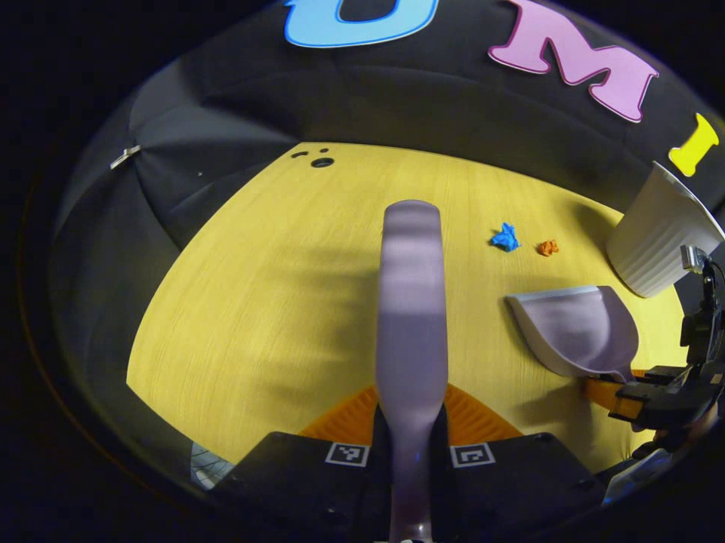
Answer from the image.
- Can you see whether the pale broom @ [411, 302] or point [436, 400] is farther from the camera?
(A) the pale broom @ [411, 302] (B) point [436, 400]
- A
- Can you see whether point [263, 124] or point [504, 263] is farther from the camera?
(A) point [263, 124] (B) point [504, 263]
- A
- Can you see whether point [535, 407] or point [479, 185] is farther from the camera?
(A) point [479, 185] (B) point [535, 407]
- A
